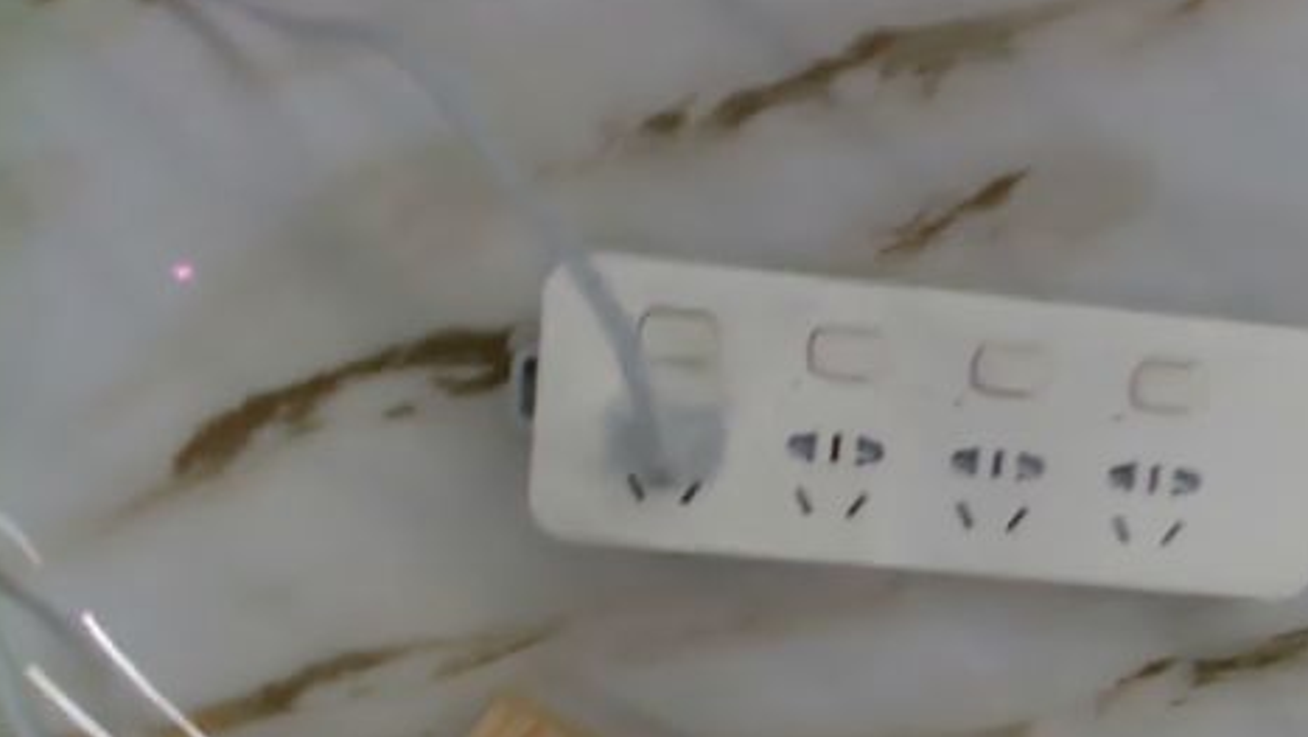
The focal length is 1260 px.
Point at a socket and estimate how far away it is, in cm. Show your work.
Position in the image: (945, 463)
Edges: (921, 570), (952, 291)
Apparent size = sqrt((952 - 921)**2 + (570 - 291)**2) = 281 px
True size ~ 7.2 cm
Depth = focal length * true size / apparent size = 1260 * 7.2 / 281 = 32.3 cm
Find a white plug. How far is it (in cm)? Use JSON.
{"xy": [639, 458], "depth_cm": 31.9}
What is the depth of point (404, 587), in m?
0.341
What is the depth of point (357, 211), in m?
0.324
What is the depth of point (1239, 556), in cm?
33.8
